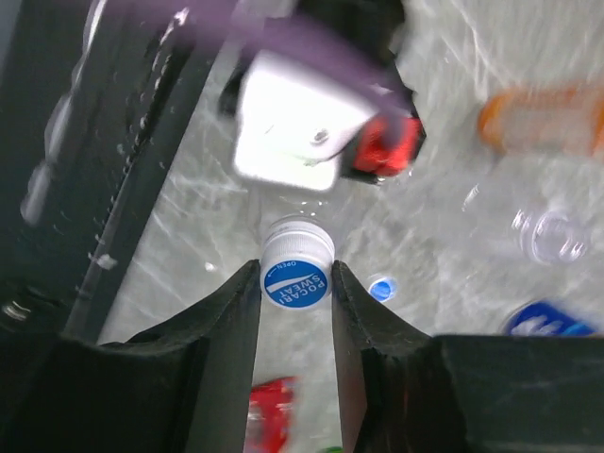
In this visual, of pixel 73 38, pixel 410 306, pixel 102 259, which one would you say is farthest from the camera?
pixel 410 306

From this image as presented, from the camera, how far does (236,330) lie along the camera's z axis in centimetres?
7.9

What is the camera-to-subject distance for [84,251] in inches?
14.25

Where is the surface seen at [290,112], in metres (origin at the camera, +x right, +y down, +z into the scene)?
(-0.007, -0.039, 0.131)

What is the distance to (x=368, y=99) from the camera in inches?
5.20

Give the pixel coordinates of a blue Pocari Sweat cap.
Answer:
(295, 284)

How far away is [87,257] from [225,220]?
0.457ft

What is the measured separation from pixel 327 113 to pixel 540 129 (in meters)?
0.261

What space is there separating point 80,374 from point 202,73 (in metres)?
0.359

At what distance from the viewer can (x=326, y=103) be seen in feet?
0.430

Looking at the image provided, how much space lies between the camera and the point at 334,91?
0.430ft

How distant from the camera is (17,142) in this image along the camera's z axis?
325 millimetres

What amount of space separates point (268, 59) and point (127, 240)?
30.1cm

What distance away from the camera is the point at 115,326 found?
38.7cm

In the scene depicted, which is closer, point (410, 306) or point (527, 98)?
point (527, 98)

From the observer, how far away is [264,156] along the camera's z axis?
0.444 feet

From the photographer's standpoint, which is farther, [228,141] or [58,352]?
[228,141]

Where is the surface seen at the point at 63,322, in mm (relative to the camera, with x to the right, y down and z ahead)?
(-251, 100, 375)
